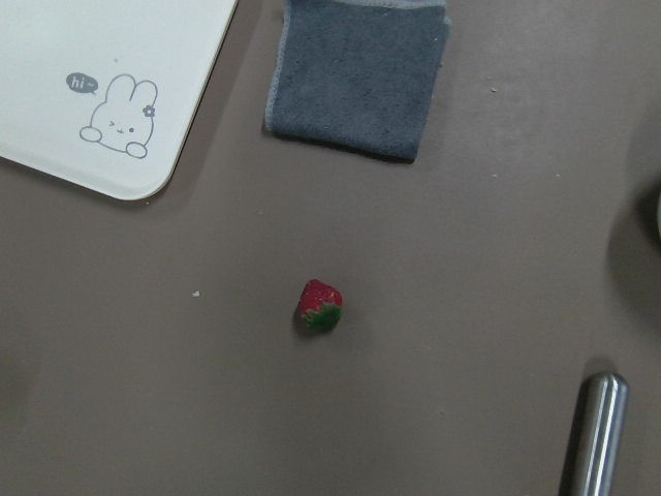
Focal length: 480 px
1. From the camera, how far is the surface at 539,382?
I'd say 34.7 centimetres.
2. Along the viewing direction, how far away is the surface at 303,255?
36.8 centimetres, roughly.
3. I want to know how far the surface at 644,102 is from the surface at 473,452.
~29.1 centimetres
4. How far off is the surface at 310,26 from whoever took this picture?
Maybe 37.5 centimetres.
